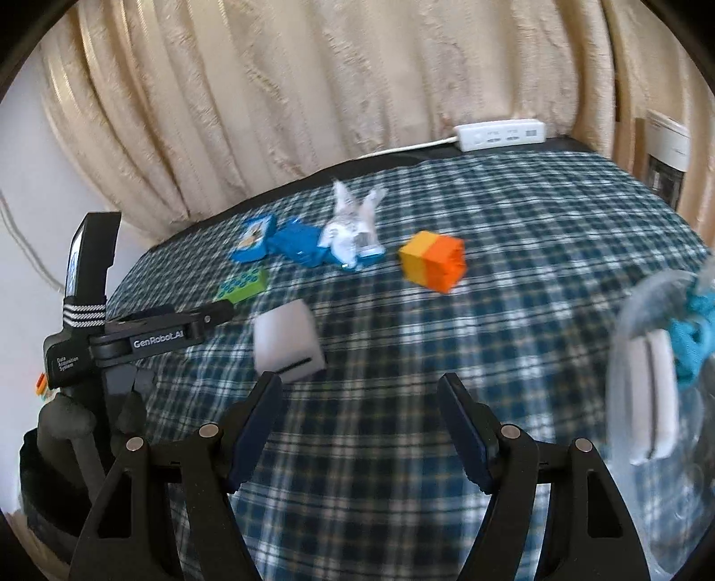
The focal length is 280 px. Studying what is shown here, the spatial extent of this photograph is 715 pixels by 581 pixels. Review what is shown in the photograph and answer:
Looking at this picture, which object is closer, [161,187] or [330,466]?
[330,466]

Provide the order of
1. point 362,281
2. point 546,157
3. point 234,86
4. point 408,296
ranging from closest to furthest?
point 408,296, point 362,281, point 546,157, point 234,86

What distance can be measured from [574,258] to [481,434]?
0.665 feet

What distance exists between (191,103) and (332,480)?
0.614m

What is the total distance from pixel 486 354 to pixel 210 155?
59.0 centimetres

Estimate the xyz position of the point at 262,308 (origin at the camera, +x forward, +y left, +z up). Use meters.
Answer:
(0.264, 0.095, -0.005)

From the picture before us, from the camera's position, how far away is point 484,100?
0.358m

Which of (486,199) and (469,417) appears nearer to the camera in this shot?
(469,417)

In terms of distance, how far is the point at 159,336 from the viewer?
139 millimetres

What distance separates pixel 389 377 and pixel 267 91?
0.504 m

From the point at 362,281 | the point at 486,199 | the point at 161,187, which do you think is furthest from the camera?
the point at 161,187

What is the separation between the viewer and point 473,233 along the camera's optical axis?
0.808 feet

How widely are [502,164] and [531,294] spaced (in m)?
0.272

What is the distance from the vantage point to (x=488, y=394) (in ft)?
0.470

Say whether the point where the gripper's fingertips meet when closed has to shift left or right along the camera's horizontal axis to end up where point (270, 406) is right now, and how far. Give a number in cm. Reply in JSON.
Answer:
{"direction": "left", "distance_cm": 3.4}

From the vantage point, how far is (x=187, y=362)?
0.802ft

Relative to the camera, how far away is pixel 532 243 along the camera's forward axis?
21.0 centimetres

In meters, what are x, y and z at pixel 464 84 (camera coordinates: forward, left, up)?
(0.342, -0.186, 0.383)

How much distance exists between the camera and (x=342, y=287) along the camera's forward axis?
248mm

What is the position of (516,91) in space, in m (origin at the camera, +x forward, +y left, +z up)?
(0.323, -0.287, 0.382)

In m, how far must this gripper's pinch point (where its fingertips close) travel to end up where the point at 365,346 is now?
0.067

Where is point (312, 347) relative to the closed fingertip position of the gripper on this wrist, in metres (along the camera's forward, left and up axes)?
(0.049, 0.031, 0.007)

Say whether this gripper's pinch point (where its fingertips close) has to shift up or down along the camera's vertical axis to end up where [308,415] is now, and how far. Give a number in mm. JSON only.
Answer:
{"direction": "down", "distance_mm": 38}

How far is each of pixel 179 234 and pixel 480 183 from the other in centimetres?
68.1

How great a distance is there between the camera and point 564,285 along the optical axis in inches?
6.72

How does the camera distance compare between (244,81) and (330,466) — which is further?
(244,81)

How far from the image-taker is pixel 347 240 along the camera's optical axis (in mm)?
232
